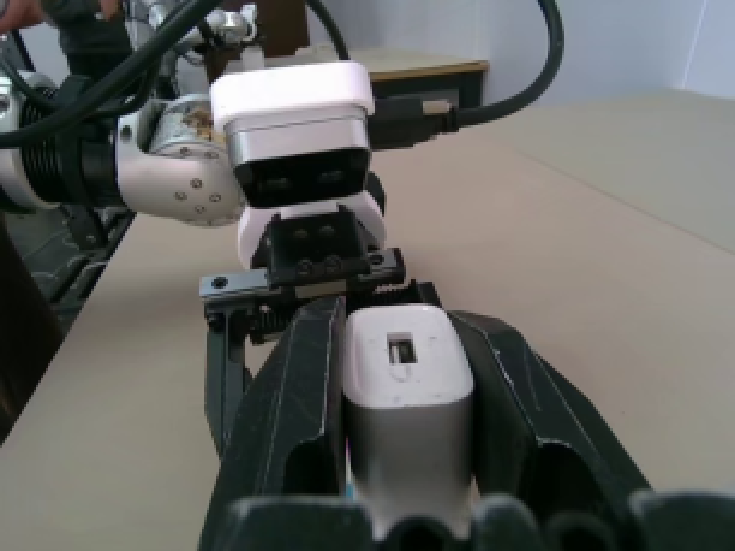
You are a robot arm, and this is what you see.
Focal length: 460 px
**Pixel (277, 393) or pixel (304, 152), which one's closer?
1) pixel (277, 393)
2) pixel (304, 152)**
1

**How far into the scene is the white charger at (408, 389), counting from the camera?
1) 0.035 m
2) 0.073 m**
2

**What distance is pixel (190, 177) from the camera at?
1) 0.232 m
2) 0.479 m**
1

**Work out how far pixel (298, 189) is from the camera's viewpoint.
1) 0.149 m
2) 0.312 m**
1

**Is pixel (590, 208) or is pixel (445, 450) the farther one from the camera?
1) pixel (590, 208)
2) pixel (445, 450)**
1

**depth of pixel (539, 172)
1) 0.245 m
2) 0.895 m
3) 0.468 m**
3

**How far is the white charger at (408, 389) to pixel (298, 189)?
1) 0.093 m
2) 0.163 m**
1

